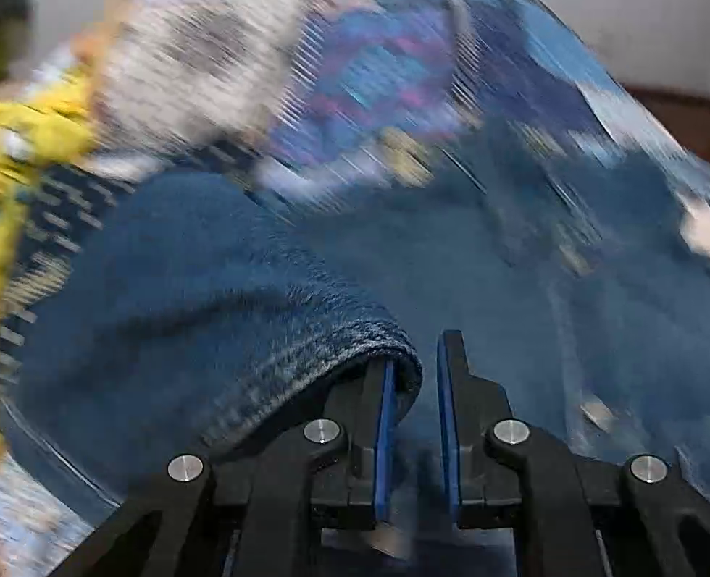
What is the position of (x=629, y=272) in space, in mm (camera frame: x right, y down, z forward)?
(178, -6, 250)

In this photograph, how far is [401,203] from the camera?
0.858 ft

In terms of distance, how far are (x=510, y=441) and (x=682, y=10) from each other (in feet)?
6.747

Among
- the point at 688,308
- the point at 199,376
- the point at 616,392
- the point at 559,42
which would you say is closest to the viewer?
the point at 199,376

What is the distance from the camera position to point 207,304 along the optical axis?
0.461 ft

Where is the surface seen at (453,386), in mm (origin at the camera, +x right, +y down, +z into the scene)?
(21, 22, 93)

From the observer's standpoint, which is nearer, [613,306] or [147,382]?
[147,382]

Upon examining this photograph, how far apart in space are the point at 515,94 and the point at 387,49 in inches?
5.99

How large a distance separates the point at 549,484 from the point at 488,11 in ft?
1.870

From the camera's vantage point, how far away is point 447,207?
0.259 meters

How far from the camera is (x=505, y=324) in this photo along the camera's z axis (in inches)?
9.18

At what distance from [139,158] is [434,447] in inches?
14.99

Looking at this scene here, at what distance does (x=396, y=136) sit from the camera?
1.142 feet

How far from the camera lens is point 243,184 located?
0.357m

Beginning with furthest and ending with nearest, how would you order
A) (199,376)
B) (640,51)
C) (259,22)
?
(640,51) → (259,22) → (199,376)

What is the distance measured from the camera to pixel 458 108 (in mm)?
377

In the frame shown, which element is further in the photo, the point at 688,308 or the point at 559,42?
the point at 559,42

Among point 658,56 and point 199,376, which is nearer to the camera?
point 199,376

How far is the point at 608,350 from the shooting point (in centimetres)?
22.3

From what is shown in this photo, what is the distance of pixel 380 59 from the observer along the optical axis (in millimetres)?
437

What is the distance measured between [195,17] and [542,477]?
530 mm

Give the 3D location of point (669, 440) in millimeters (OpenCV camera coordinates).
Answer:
(167, 91, 190)

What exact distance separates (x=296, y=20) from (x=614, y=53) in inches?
61.67
